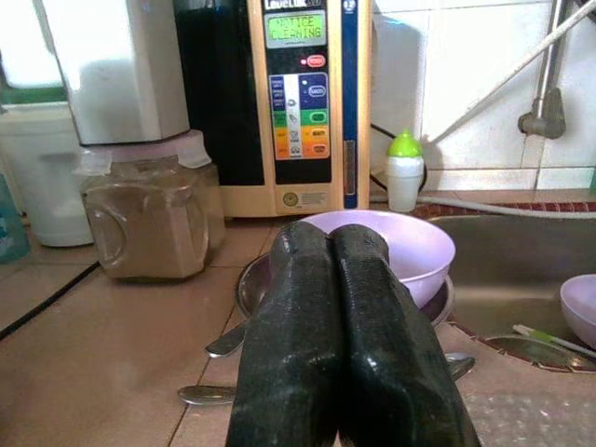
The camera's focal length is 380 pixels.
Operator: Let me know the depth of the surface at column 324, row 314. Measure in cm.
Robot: It's 6.3 centimetres away.
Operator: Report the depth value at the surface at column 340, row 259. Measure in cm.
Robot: Depth: 8.3 centimetres.
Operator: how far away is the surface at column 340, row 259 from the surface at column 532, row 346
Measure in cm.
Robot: 49.0 centimetres or so.
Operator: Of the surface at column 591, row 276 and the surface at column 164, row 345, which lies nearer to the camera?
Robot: The surface at column 164, row 345 is nearer the lens.
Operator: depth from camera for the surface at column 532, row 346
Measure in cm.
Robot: 45.9 centimetres, roughly.
